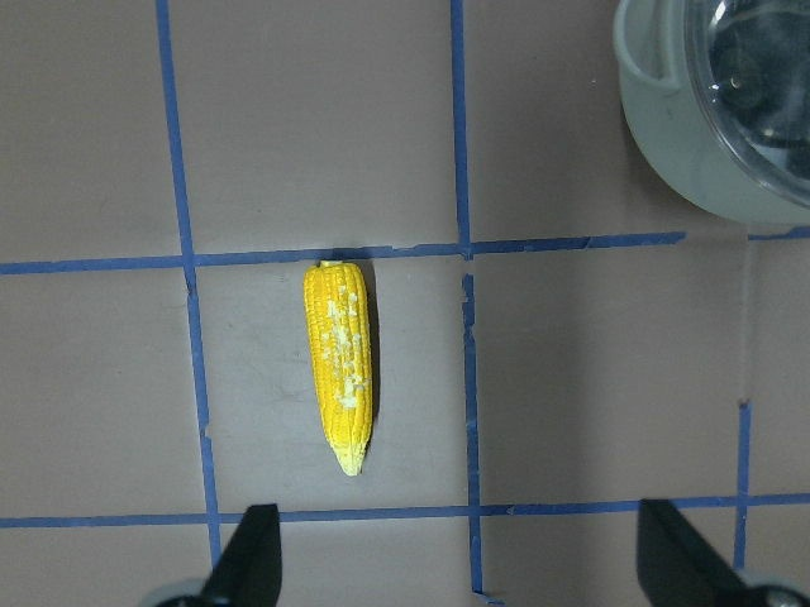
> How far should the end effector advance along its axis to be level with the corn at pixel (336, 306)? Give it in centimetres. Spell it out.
Thirty centimetres.
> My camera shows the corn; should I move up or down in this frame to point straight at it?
Up.
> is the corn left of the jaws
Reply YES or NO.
YES.
